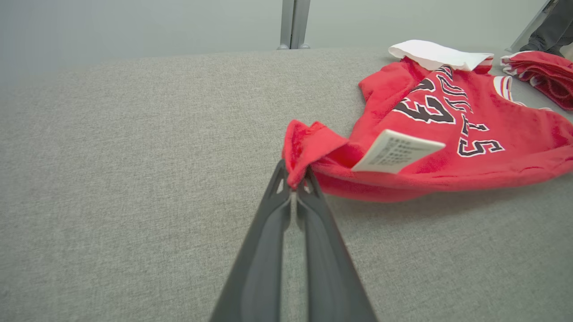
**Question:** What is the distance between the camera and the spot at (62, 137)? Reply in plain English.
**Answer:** The distance between the lens and the spot at (62, 137) is 20.4 cm.

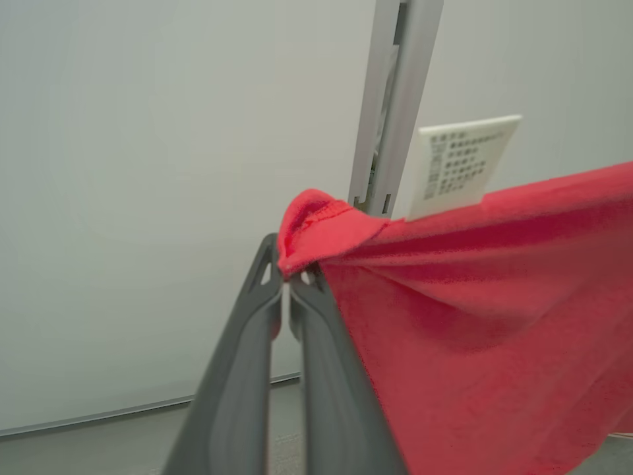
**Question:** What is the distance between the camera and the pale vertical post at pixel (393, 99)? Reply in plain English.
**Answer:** The distance between the lens and the pale vertical post at pixel (393, 99) is 41.0 cm.

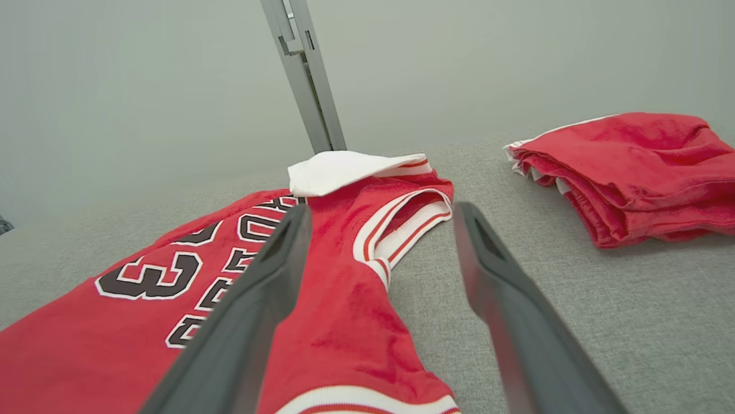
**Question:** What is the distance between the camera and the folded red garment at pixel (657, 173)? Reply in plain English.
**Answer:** The distance between the lens and the folded red garment at pixel (657, 173) is 24.1 cm.

